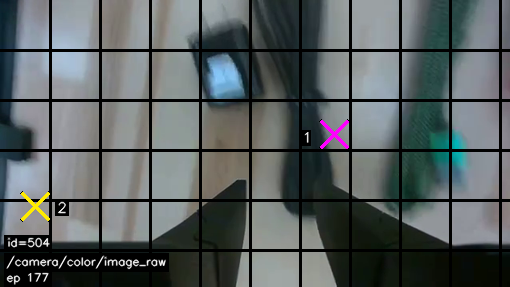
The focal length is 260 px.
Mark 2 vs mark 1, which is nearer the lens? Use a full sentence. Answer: In this photo, of mark 2 and mark 1, the one closer to the camera is mark 1.
